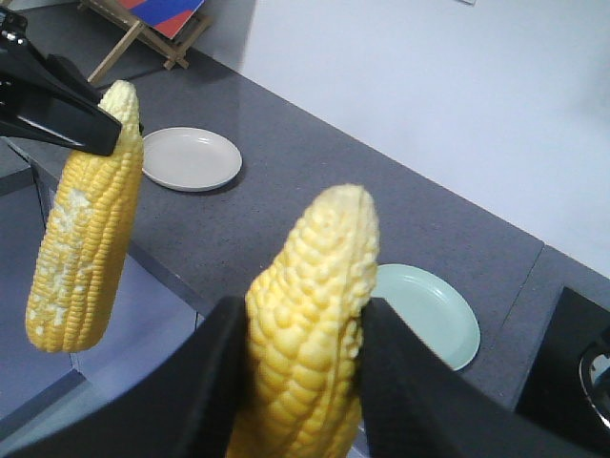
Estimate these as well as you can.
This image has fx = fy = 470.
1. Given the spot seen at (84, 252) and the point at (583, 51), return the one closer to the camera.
the spot seen at (84, 252)
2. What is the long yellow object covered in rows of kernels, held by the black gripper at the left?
It is an ear of corn.
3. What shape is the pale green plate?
The pale green plate is round.
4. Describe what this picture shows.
Two black grippers each hold a yellow ear of corn near a dark grey countertop with a white plate and a pale green plate on it, with a white wall behind.
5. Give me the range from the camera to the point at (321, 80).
roughly 110.6 centimetres
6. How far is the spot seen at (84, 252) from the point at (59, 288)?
roughly 2.8 centimetres
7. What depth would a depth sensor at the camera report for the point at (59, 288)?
roughly 29.6 centimetres
